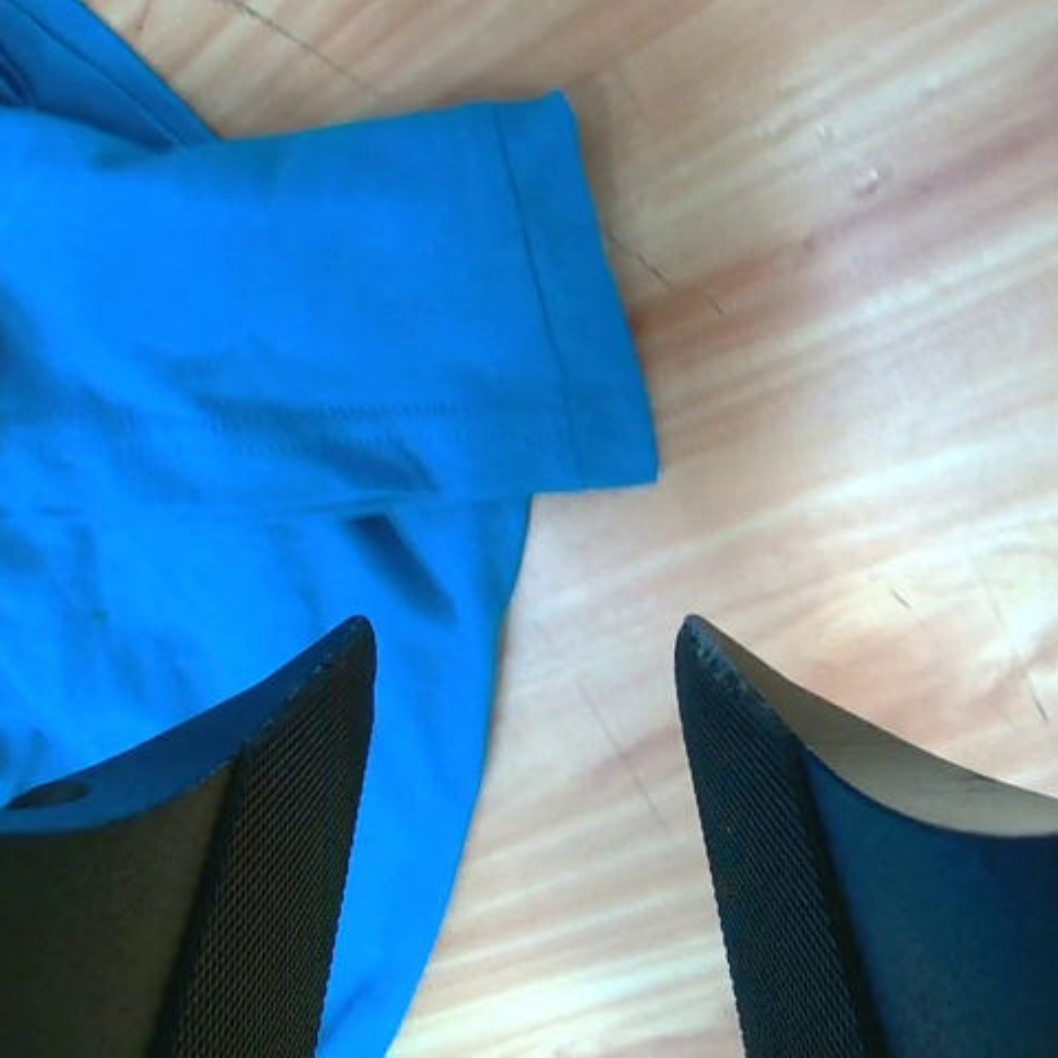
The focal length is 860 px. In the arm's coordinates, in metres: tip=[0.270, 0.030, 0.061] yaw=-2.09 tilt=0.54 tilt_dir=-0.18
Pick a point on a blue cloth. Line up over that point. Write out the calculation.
Blue cloth: at (192, 397)
Spot straight below the gripper: (571, 541)
Error right in the image ≈ -0.081 m
Error up in the image ≈ 0.033 m
Image right, in the arm's axes = (cos(yaw), sin(yaw)) = (cos(-2.09), sin(-2.09)) = (-0.496, -0.868)
Image up, in the arm's axes = (-sin(yaw), cos(yaw)) = (0.868, -0.496)
Move = error right × image right + error up × image up = -0.081 × (-0.496, -0.868) + 0.033 × (0.868, -0.496) = (0.069, 0.054) m
Target = tip + move = (0.270, 0.030) + (0.069, 0.054) = (0.339, 0.084) m
Length of the move = √(0.069² + 0.054²) = 0.088 m
Lined up before the move (within 0.02 m)? 0.088 ≥ 0.02, so no
